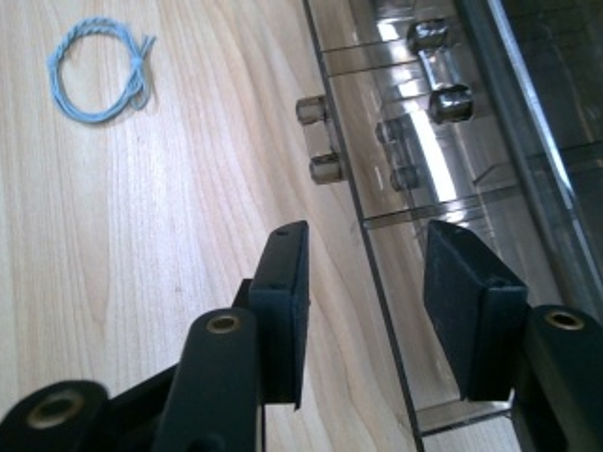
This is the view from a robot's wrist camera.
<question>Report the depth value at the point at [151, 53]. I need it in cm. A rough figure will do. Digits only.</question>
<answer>23</answer>
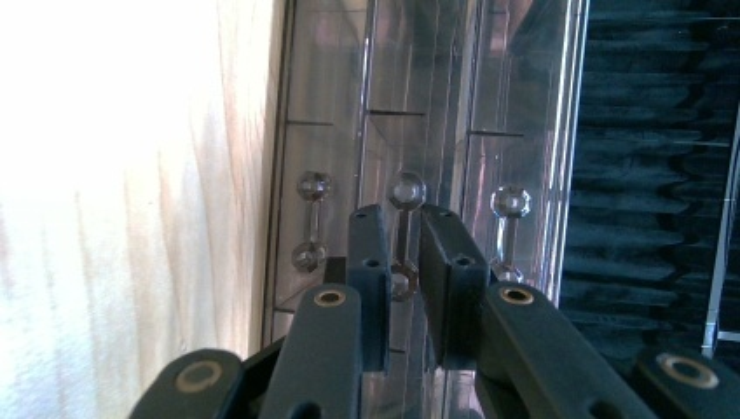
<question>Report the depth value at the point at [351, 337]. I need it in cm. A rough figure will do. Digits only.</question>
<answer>6</answer>
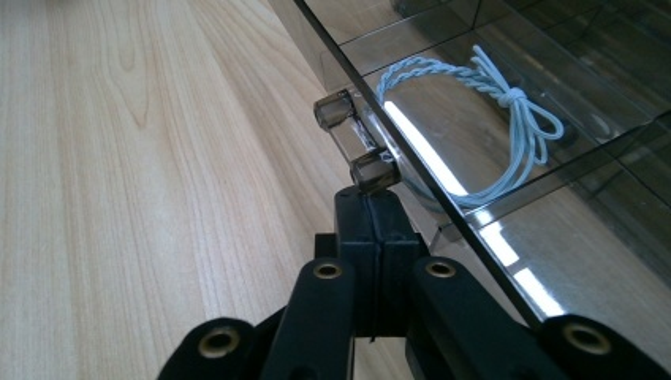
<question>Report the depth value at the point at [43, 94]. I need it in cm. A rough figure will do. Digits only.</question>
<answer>19</answer>
